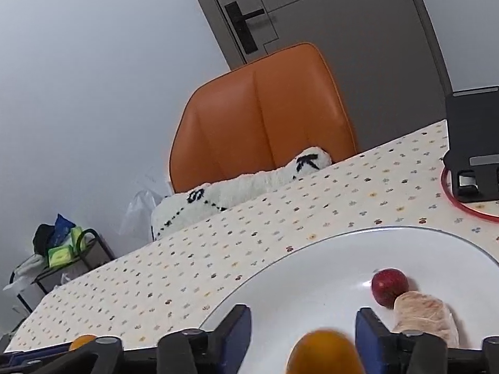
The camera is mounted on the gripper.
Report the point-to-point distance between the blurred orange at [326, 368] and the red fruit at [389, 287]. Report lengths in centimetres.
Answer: 10.1
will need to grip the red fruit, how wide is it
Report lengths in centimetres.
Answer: 2.4
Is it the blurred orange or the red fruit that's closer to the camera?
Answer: blurred orange
